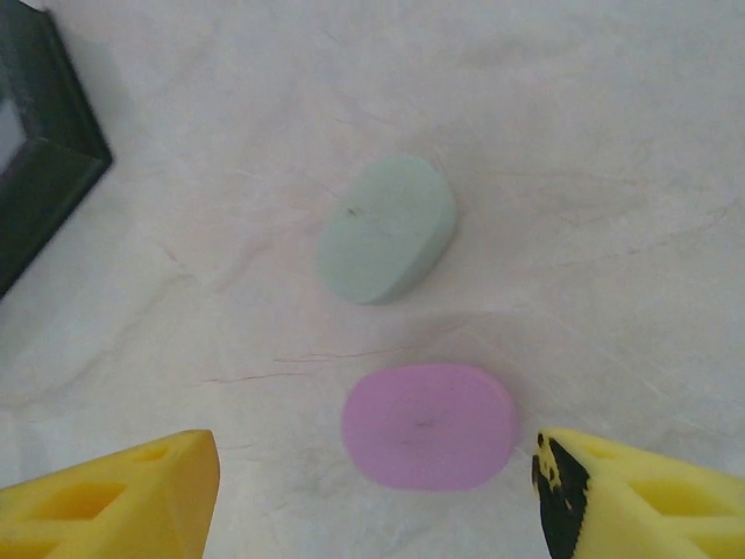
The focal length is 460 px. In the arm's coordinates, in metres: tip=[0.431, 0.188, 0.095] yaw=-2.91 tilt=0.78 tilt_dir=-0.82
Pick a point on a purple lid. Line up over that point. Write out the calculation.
Purple lid: at (425, 427)
Going straight down, the gripper lands at: (454, 424)
Error right in the image ≈ -0.011 m
Error up in the image ≈ -0.002 m
Image right, in the arm's axes = (cos(yaw), sin(yaw)) = (cos(-2.91), sin(-2.91)) = (-0.973, -0.230)
Image up, in the arm's axes = (-sin(yaw), cos(yaw)) = (0.230, -0.973)
Move = error right · image right + error up · image up = -0.011 · (-0.973, -0.230) + (-0.002) · (0.230, -0.973) = (0.010, 0.004) m
New position = tip + move = (0.431, 0.188) + (0.010, 0.004) = (0.441, 0.192) m
Distance to move = √(0.010² + 0.004²) = 0.011 m
Lined up before moving (within 0.02 m)? 0.011 < 0.02, so yes
